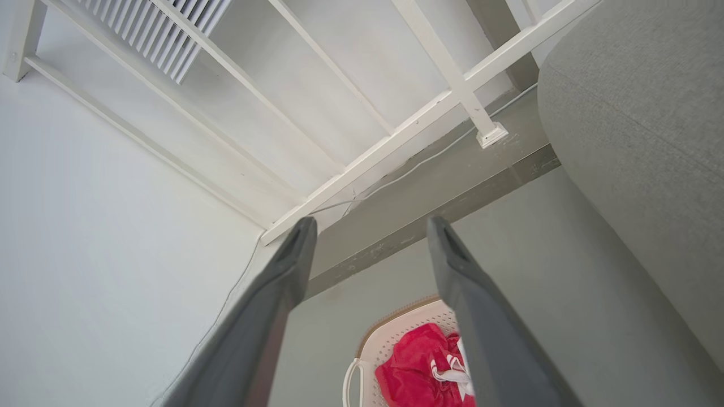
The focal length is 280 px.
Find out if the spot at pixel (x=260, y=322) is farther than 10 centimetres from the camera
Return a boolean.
false
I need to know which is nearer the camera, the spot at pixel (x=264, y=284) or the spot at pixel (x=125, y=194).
spot at pixel (x=264, y=284)
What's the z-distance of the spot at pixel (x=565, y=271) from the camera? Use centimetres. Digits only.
49.2
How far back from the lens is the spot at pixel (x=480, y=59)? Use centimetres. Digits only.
86.9
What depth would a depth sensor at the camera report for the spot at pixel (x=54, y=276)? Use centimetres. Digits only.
76.7
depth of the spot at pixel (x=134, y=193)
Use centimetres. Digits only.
85.2
